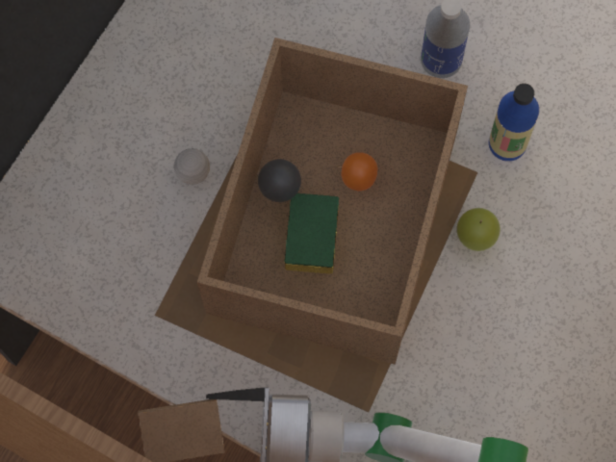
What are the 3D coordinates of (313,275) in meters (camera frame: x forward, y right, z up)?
(2.200, 0.008, -0.069)

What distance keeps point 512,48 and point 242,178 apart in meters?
0.531

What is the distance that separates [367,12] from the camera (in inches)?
92.51

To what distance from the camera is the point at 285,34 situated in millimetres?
2339

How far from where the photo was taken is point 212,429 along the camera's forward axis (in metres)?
2.007

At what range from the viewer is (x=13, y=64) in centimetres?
210.0

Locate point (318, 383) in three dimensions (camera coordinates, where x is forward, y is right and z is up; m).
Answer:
(2.149, 0.015, -0.231)

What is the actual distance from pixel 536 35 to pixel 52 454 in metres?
1.023

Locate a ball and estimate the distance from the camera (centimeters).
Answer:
(279, 180), 214.8 centimeters

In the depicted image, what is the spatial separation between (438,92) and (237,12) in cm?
40.6

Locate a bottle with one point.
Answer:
(445,39)

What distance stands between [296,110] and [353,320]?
1.435 ft

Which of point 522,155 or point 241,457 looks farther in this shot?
point 241,457

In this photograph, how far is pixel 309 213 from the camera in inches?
86.23

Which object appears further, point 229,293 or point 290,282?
point 290,282

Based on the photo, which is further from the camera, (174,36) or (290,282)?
(174,36)

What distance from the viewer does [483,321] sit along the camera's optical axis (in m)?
2.180

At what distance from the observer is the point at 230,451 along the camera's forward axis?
9.028 feet

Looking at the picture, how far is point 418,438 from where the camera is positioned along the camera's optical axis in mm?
1913
